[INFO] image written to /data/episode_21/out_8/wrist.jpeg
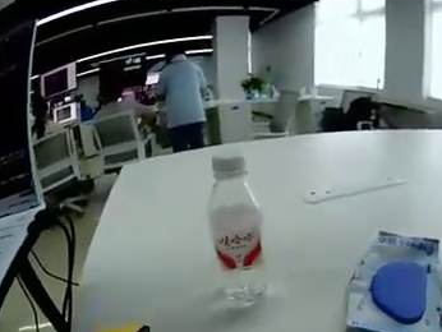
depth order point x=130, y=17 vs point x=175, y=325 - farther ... point x=130, y=17
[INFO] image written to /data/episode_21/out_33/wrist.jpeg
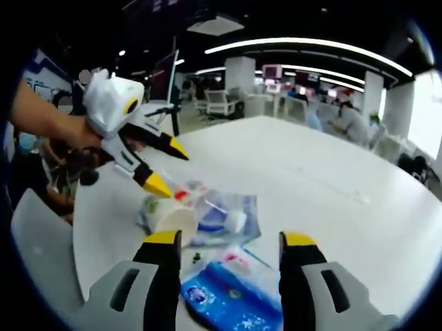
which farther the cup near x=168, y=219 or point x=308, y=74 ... point x=308, y=74
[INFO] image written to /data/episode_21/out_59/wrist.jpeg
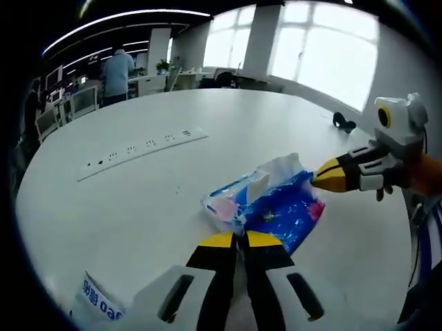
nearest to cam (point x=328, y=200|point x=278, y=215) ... point x=278, y=215
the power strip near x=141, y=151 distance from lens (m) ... 0.23
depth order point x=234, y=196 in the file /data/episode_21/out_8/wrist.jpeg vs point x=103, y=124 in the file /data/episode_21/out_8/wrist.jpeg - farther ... point x=103, y=124 in the file /data/episode_21/out_8/wrist.jpeg
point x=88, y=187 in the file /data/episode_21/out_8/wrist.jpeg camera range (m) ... 3.15
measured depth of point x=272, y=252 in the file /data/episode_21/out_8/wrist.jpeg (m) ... 0.38
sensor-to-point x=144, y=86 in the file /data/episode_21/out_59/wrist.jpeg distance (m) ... 2.00
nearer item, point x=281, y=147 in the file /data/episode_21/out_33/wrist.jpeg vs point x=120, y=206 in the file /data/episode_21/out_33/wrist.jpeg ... point x=120, y=206 in the file /data/episode_21/out_33/wrist.jpeg
